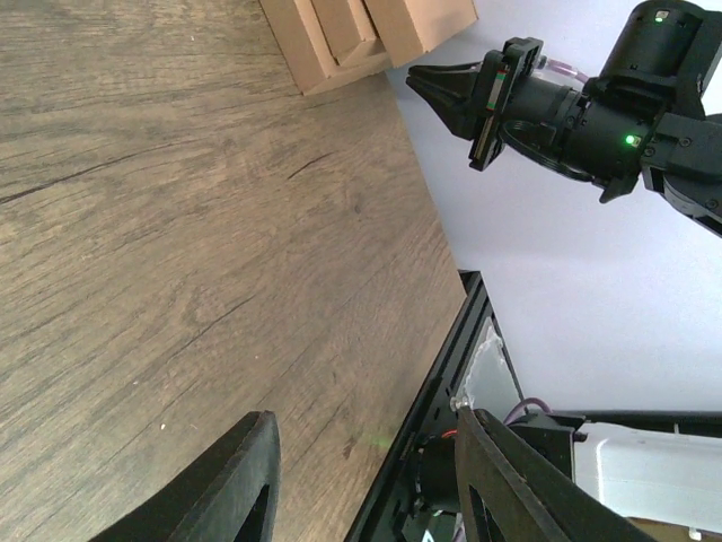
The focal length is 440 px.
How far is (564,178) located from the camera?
0.533 m

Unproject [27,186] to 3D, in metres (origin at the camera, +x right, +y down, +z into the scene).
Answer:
(-0.152, -0.040, 0.196)

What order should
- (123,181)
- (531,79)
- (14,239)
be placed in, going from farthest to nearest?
(531,79) > (123,181) > (14,239)

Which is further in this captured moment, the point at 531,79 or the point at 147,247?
the point at 531,79

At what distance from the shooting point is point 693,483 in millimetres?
288

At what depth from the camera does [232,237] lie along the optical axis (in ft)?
0.946

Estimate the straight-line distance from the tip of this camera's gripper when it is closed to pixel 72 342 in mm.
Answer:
172

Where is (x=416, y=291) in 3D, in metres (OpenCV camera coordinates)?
(0.056, 0.019, 0.485)

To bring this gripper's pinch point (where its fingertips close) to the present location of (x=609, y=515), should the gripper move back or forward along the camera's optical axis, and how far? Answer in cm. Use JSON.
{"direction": "back", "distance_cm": 4.0}

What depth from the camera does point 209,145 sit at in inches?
11.18

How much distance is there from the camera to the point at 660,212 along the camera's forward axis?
1.675 feet

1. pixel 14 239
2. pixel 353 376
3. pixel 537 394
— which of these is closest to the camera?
pixel 14 239

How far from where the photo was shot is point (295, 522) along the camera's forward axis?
0.965 ft

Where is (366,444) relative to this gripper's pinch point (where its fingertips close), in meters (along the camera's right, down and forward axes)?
(0.000, 0.107, 0.275)

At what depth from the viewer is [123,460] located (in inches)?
8.34

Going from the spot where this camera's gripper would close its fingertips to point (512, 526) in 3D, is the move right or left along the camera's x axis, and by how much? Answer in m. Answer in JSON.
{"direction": "right", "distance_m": 0.022}

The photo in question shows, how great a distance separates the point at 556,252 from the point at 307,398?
415 mm

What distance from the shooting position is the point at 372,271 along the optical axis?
41.9cm

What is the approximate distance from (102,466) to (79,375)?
44mm

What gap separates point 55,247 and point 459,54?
18.32 inches

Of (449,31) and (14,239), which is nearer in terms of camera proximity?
(14,239)

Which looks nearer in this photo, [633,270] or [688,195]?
[688,195]

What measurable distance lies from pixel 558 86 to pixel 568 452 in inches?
10.50

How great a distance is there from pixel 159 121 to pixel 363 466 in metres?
0.295

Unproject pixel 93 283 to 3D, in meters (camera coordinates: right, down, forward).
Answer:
(-0.132, 0.004, 0.213)

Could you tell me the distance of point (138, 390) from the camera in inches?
8.78

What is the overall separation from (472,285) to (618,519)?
1.920 feet
